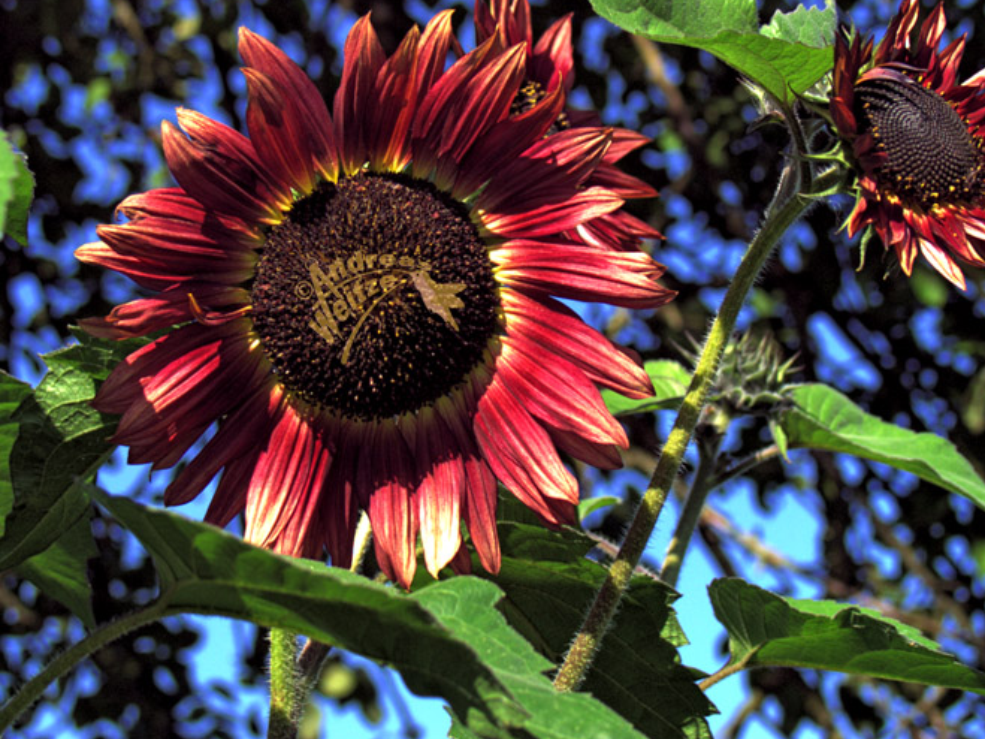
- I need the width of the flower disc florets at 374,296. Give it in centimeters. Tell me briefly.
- Best guess: 6.3 centimetres.
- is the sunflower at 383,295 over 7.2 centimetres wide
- Yes
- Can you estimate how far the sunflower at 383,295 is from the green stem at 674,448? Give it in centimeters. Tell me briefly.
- 8.8 centimetres
